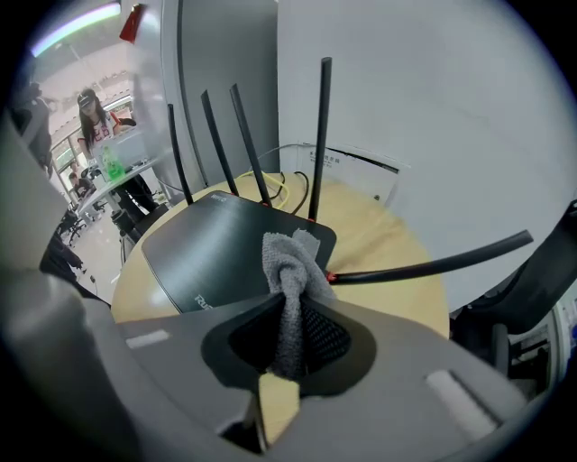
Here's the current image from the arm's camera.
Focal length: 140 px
Which of these is closer to the viewer: pixel column 225, row 291 or pixel column 227, row 215?
Pixel column 225, row 291
How far is it from pixel column 361, row 195 over to the grey cloth seen at column 288, row 261?
30.6 cm
distance from camera to the grey cloth seen at column 288, row 261?
9.5 cm
quick q: pixel column 209, row 119 under 30 cm from the cam?
Yes
I need to know which of pixel column 196, row 235 and pixel column 361, row 195 is farther from the camera.
Pixel column 361, row 195
Where along the depth axis is pixel column 339, row 145, counting from the camera?
32.3 cm
Can you tell how far pixel column 410, row 199 is from the camera?
26.7 cm
